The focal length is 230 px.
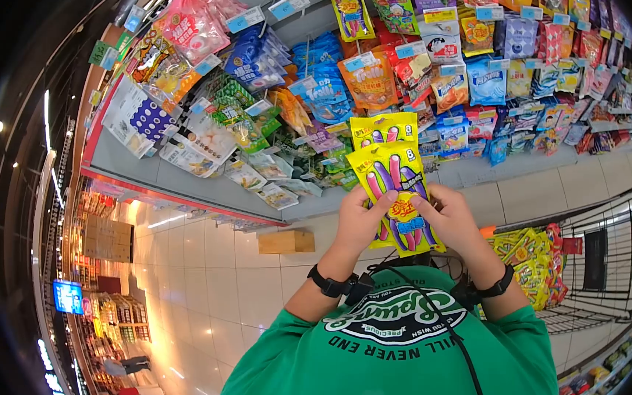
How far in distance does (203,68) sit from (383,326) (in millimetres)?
677

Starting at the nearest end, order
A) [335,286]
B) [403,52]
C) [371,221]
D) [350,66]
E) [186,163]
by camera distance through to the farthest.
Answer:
[371,221] < [335,286] < [403,52] < [350,66] < [186,163]

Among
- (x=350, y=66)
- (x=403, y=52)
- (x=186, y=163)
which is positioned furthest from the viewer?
(x=186, y=163)

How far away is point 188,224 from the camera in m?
2.642

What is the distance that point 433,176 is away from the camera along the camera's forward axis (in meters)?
1.231

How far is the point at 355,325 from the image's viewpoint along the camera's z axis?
28.1cm

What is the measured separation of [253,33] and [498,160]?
1.322m

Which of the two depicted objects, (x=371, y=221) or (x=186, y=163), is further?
(x=186, y=163)

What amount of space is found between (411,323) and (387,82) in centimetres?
68.1

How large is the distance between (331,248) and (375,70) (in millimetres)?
560

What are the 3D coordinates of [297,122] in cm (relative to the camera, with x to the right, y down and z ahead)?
(-7.1, -28.3, 82.7)

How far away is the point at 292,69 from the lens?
74.5 centimetres

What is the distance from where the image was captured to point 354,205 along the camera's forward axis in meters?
0.345

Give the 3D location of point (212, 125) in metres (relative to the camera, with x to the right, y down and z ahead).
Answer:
(-0.427, -0.293, 0.820)

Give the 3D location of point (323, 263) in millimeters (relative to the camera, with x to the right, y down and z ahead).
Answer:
(11, 111, 369)

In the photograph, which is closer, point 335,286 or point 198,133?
point 335,286

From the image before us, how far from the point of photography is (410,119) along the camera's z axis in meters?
0.290

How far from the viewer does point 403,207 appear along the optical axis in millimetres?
334

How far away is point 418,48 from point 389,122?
0.337 m

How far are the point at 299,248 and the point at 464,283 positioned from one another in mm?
1325

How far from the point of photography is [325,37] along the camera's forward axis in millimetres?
730

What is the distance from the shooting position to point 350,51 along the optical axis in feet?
2.033
